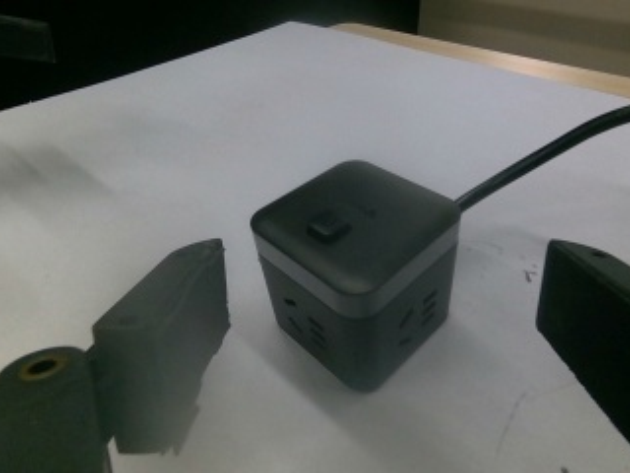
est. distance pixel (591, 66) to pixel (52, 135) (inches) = 55
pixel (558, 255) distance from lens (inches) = 3
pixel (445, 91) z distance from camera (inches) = 14
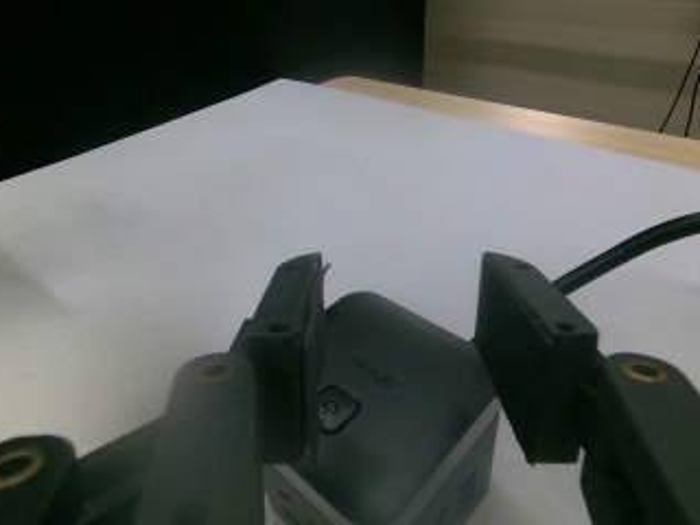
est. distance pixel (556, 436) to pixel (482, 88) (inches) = 63
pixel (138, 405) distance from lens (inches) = 8
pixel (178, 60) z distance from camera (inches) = 31
